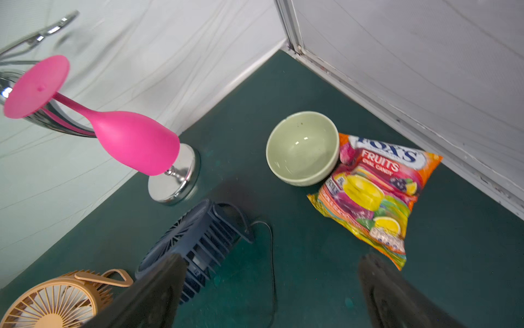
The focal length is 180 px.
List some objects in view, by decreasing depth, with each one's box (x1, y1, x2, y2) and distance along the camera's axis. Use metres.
- light green bowl: [266, 112, 339, 186], 0.340 m
- pink wine glass: [4, 55, 199, 203], 0.269 m
- dark blue fan: [135, 199, 254, 304], 0.246 m
- colorful candy bag: [308, 134, 443, 270], 0.226 m

